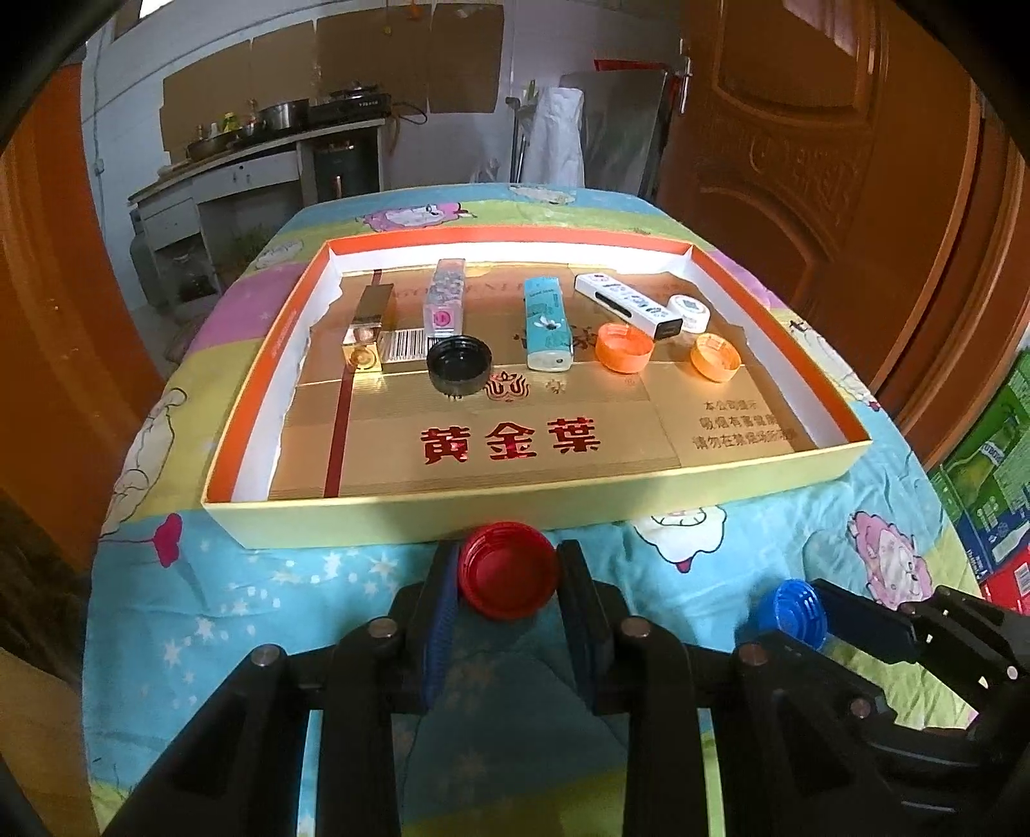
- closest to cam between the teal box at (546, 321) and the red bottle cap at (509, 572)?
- The red bottle cap is the nearer one.
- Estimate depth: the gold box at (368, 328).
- About 0.179 m.
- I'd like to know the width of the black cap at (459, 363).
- 0.030 m wide.
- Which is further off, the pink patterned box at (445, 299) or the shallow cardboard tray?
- The pink patterned box is the farther one.
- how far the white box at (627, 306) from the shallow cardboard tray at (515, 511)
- Straight line: 0.159 m.
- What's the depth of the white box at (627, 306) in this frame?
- About 0.220 m from the camera.
